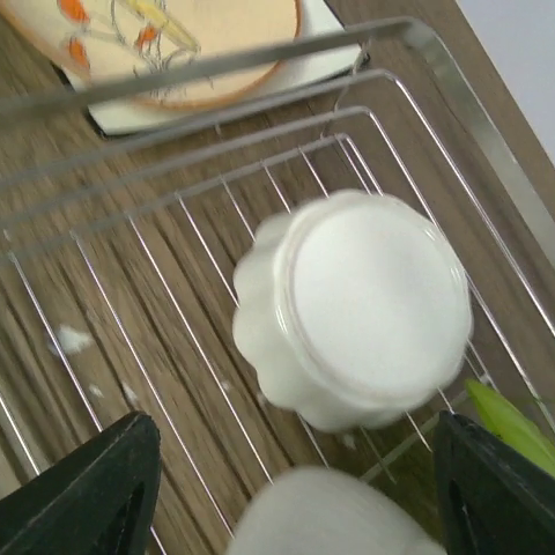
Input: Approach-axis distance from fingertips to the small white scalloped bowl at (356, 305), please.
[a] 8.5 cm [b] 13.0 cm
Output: b
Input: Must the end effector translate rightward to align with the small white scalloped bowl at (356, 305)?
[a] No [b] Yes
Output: b
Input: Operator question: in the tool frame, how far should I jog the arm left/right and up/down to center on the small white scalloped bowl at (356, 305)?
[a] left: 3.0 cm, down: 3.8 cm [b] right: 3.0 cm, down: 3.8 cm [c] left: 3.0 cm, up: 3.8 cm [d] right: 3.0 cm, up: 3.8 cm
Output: b
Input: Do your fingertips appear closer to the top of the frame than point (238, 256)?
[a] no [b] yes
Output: a
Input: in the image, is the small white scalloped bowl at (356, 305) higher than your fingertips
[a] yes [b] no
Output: a
